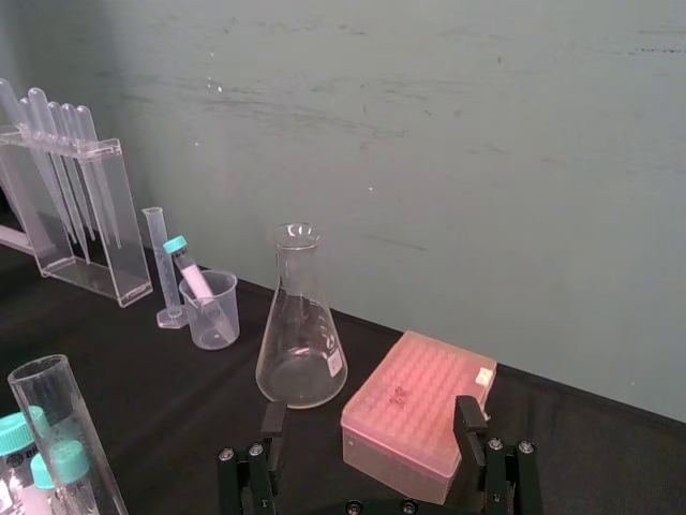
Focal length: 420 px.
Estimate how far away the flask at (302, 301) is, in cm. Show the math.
True size ~ 16.0 cm
Edges: (302, 223), (302, 408)
Apparent size = 408 - 223 = 185 px
Distance from the camera = focal length * true size / apparent size = 420 * 16.0 / 185 = 36.3 cm
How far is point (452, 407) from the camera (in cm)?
30.8
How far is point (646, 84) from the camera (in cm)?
48.1
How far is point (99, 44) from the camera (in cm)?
89.8
